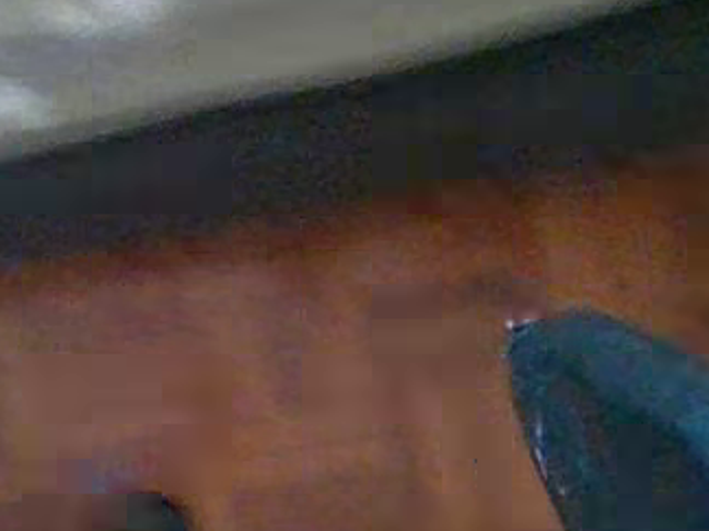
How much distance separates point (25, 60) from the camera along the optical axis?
35.2 cm

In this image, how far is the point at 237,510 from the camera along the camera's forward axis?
0.648 m

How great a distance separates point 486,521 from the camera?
679 millimetres

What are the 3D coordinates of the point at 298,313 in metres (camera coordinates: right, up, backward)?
(-0.044, -0.036, -0.656)

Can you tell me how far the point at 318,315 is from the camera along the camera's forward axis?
25.91 inches

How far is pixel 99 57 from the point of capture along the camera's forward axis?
1.188ft

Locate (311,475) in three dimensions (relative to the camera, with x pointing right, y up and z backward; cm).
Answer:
(-3.4, -15.8, -65.8)

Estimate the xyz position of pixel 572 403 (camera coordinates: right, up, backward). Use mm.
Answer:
(21, -14, -92)

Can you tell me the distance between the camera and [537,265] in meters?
0.697

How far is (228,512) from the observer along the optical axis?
0.646 metres

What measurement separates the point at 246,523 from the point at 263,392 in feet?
0.329

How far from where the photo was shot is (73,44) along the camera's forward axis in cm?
34.9

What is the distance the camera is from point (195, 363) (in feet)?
2.120

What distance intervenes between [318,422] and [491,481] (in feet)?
0.459
